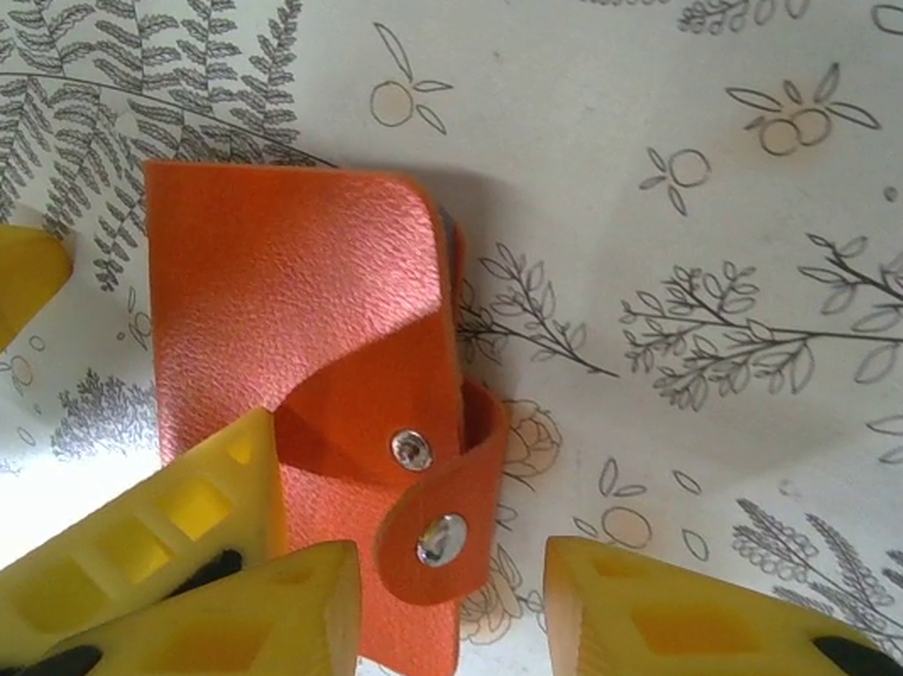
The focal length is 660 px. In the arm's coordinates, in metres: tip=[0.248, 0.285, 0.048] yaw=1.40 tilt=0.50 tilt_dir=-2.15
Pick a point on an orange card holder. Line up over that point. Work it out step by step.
Orange card holder: at (301, 281)
Where the gripper would land: (535, 464)
Gap right in the image ~ -0.041 m
Gap up in the image ~ 0.034 m
Image right, in the arm's axes = (cos(yaw), sin(yaw)) = (cos(1.40), sin(1.40)) = (0.170, 0.985)
Image up, in the arm's axes = (-sin(yaw), cos(yaw)) = (-0.985, 0.170)
Move = gap right * image right + gap up * image up = -0.041 * (0.170, 0.985) + 0.034 * (-0.985, 0.170) = (-0.040, -0.035) m
Target = tip + move = (0.248, 0.285) + (-0.040, -0.035) = (0.208, 0.250) m
Distance to move = sqrt((-0.040)**2 + (-0.035)**2) = 0.053 m
Lined up already (within 0.02 m)? 0.053 >= 0.02, so no
